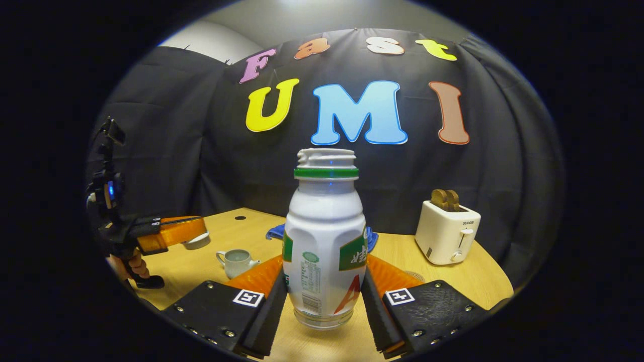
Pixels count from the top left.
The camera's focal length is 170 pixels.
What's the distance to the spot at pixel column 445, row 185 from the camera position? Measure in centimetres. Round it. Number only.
46
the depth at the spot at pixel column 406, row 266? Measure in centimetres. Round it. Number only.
33
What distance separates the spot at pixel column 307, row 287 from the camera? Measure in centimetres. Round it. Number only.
8
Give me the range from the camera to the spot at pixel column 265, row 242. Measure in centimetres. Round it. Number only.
48
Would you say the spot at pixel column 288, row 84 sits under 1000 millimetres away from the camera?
yes
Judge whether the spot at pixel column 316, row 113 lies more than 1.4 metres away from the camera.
no
